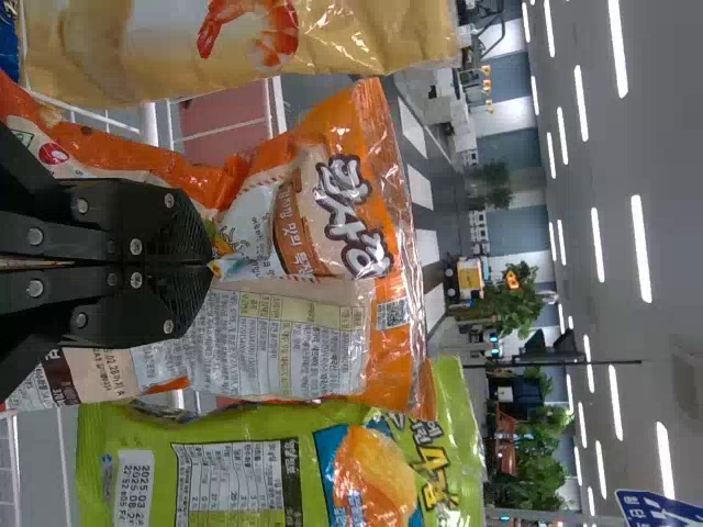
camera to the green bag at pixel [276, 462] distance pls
It's 7.6 inches away.
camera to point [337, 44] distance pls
It's 8.1 inches away.
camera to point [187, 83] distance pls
It's 8.8 inches away.
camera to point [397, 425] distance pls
It's 8.4 inches away.
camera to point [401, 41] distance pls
It's 8.0 inches away.
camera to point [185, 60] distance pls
It's 8.4 inches away.
